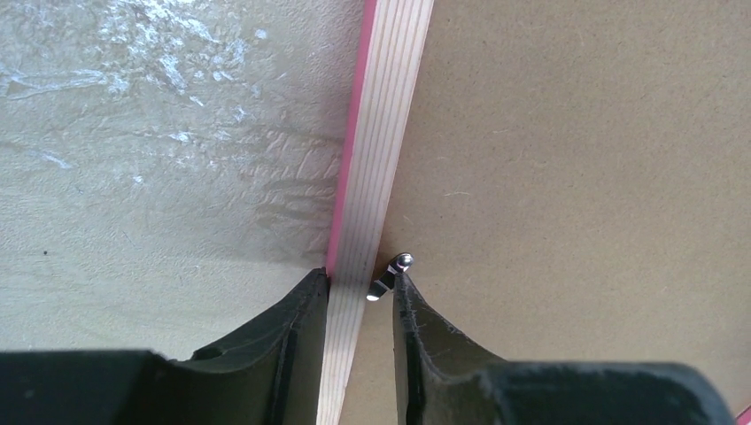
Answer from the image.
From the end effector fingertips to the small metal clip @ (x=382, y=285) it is 0.9 centimetres.
